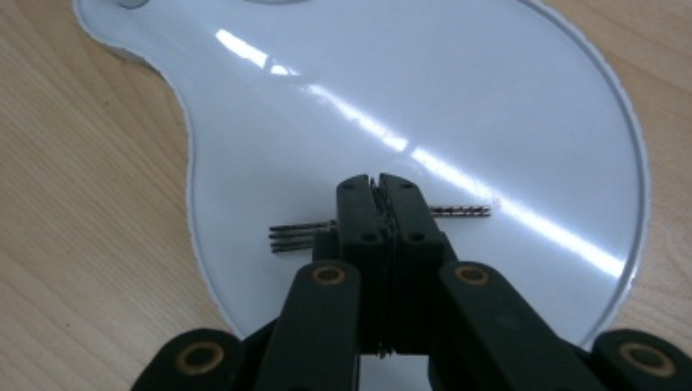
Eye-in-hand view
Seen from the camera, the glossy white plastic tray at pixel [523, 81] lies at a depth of 15.1 cm.
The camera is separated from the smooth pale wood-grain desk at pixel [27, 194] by 18.9 cm.
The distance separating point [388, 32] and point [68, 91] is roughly 15.2 cm.
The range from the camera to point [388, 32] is 16.0 cm.
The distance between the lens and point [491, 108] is 15.3 cm.
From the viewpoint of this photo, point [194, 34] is 17.0 cm away.
